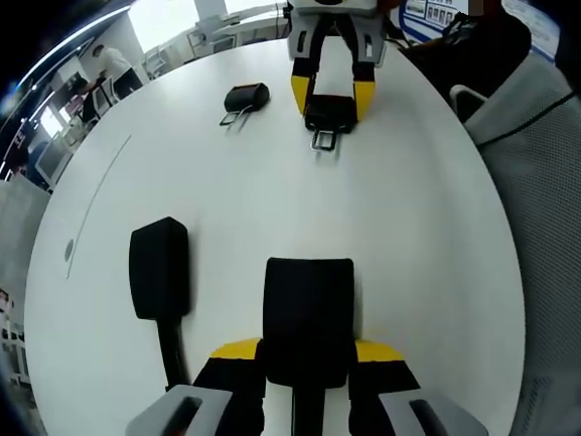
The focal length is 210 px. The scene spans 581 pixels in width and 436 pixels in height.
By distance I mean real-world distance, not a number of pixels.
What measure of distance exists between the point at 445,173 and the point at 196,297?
239 mm

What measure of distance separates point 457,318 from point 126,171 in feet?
1.360

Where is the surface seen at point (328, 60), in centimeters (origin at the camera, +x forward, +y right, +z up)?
(31.4, 6.4, 29.4)

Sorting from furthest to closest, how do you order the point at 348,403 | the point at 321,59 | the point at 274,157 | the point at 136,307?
the point at 321,59 > the point at 274,157 > the point at 136,307 > the point at 348,403

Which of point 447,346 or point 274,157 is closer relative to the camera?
point 447,346

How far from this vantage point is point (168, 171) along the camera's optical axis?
216 millimetres

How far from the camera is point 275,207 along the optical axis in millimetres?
167

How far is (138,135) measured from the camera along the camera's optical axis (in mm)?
298

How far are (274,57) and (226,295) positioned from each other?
0.450m

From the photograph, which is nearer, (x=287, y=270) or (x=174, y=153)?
(x=287, y=270)

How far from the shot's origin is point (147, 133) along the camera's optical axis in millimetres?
288

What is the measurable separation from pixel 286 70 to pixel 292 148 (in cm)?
21.4

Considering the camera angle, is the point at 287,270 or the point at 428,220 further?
the point at 428,220

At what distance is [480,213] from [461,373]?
0.446ft

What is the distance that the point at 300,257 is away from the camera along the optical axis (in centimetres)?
14.4

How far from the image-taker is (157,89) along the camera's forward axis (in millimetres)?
436

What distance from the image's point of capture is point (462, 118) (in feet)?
1.467

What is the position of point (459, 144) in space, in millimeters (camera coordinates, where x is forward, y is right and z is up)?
(177, 190, 91)

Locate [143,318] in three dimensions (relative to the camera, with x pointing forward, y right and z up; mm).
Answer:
(124, -117, -74)

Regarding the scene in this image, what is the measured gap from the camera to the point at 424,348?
9.9 centimetres

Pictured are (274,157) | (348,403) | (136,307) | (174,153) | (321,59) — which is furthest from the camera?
(321,59)

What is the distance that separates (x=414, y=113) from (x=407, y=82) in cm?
10.6

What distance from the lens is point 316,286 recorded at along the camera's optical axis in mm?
102
